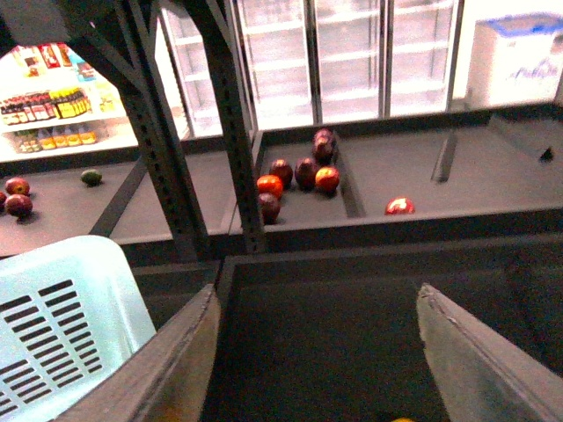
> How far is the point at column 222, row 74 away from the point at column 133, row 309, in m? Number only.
0.470
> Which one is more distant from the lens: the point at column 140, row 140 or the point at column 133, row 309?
point at column 140, row 140
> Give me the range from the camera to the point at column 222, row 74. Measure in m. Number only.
0.630
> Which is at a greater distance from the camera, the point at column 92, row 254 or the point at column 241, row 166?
point at column 241, row 166
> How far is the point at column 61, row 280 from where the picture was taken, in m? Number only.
0.300
